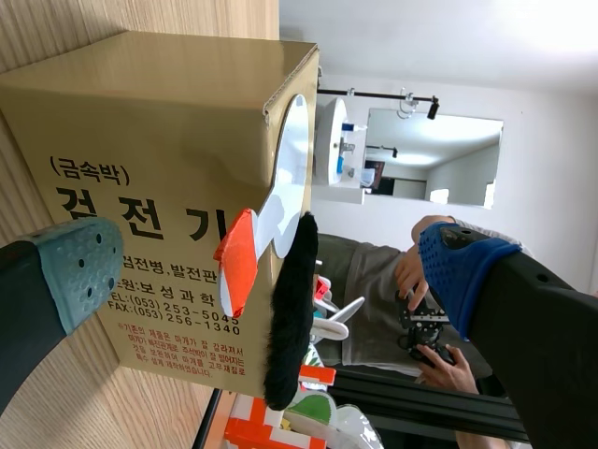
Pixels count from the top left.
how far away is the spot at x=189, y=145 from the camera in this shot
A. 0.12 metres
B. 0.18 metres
A
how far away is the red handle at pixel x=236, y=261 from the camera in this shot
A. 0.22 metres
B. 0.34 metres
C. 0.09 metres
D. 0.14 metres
C
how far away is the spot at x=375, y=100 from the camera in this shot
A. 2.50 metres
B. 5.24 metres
A
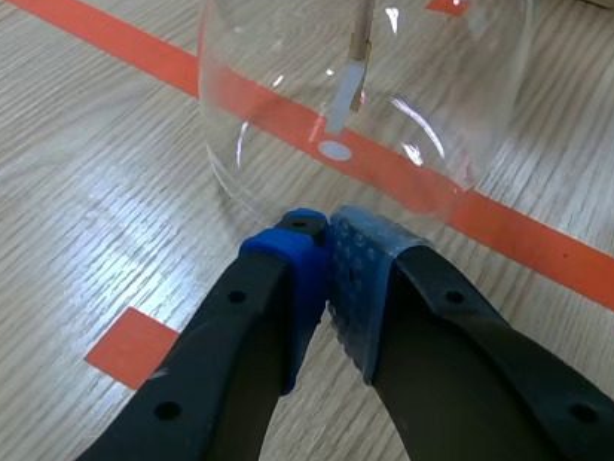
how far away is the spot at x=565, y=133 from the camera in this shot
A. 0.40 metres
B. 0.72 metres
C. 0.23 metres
C
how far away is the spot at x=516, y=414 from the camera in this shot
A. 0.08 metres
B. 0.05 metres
A
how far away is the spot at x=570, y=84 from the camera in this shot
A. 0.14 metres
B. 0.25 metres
B
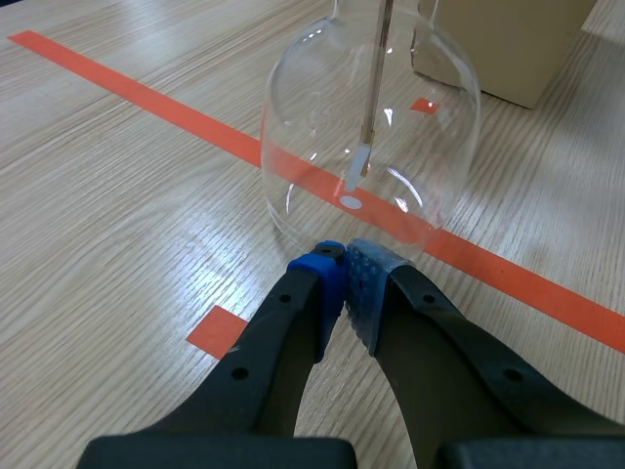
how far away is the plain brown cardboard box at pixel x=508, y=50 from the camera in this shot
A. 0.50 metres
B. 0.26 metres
B
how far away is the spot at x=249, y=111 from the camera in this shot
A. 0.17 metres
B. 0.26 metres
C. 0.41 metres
B
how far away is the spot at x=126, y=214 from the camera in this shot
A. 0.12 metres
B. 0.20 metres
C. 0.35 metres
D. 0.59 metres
B
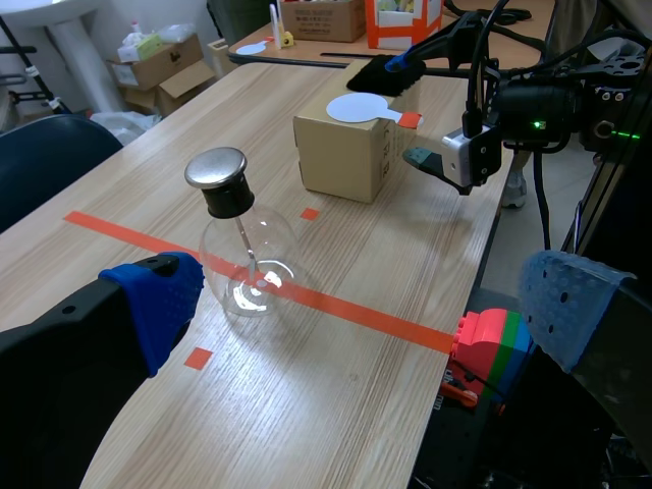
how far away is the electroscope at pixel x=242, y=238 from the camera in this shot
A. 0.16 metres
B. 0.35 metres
B
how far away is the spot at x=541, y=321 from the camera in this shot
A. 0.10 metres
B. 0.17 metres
A
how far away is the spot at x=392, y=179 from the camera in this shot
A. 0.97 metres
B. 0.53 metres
B
